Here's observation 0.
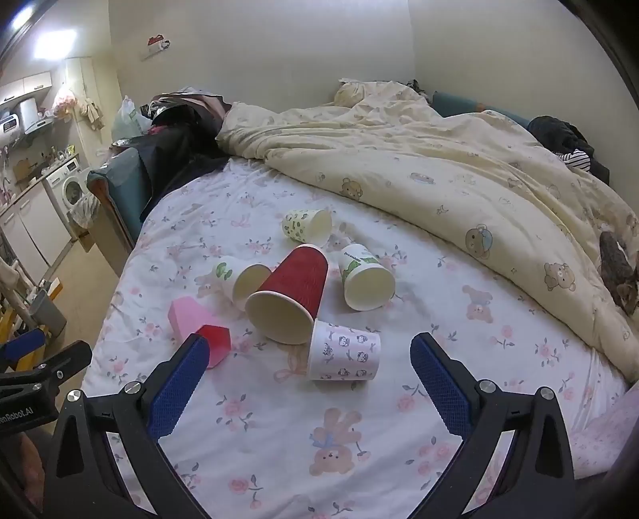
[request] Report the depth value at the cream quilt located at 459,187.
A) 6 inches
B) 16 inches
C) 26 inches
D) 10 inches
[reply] B) 16 inches
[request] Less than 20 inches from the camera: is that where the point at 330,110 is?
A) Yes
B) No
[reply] B) No
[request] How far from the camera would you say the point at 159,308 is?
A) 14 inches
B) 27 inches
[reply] A) 14 inches
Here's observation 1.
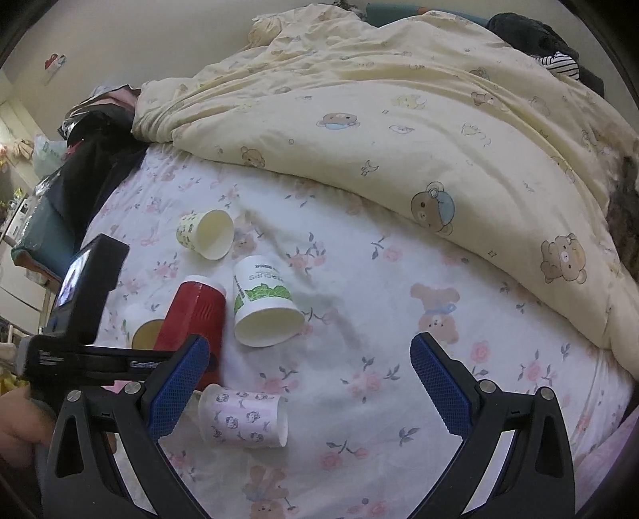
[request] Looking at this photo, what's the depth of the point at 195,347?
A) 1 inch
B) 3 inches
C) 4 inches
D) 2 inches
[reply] C) 4 inches
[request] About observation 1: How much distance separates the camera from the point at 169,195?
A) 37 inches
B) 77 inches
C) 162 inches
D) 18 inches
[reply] D) 18 inches
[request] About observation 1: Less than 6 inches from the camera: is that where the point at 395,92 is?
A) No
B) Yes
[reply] A) No
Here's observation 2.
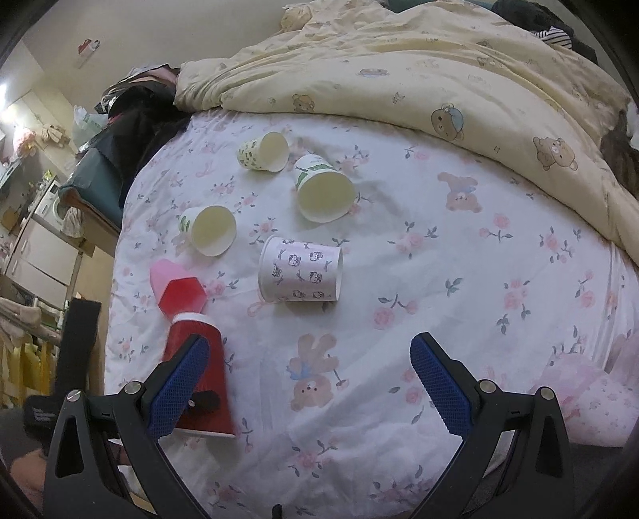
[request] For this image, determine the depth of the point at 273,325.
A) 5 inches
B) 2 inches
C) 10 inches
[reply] C) 10 inches
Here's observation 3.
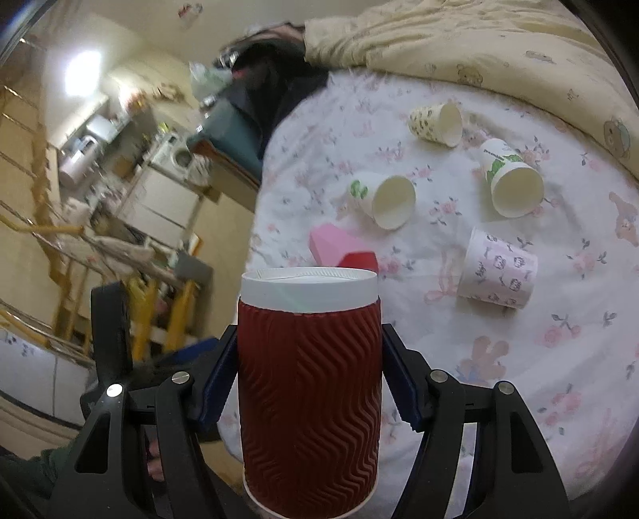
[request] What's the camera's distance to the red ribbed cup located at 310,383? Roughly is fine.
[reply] 3 inches
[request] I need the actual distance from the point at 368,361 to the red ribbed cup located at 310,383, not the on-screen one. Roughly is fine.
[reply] 1 inch
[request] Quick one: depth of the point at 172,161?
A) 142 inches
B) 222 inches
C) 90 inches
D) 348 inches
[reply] C) 90 inches
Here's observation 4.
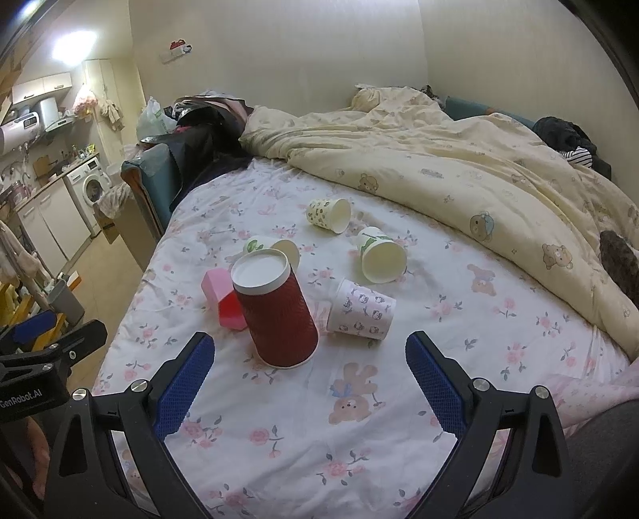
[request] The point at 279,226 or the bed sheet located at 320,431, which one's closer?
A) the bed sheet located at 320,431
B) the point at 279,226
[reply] A) the bed sheet located at 320,431
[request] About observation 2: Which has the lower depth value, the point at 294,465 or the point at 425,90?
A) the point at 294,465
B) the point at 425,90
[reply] A) the point at 294,465
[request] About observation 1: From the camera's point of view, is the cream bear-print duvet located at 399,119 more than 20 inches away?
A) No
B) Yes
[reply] A) No
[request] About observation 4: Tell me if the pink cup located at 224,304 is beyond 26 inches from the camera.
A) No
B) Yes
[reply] A) No
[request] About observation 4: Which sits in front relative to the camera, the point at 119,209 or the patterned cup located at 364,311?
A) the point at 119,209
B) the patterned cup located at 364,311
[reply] B) the patterned cup located at 364,311
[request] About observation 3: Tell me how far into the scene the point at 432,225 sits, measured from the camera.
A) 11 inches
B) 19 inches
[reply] A) 11 inches
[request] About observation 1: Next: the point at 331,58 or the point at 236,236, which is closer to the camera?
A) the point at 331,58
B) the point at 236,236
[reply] B) the point at 236,236
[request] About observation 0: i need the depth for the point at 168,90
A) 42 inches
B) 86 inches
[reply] A) 42 inches
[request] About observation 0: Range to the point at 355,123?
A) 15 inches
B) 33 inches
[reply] B) 33 inches
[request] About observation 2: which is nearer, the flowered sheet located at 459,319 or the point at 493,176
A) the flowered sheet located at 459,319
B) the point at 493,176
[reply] A) the flowered sheet located at 459,319
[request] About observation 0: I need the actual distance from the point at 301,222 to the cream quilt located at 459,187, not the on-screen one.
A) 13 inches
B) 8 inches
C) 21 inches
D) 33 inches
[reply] A) 13 inches
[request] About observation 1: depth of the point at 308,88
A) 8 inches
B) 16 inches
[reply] B) 16 inches
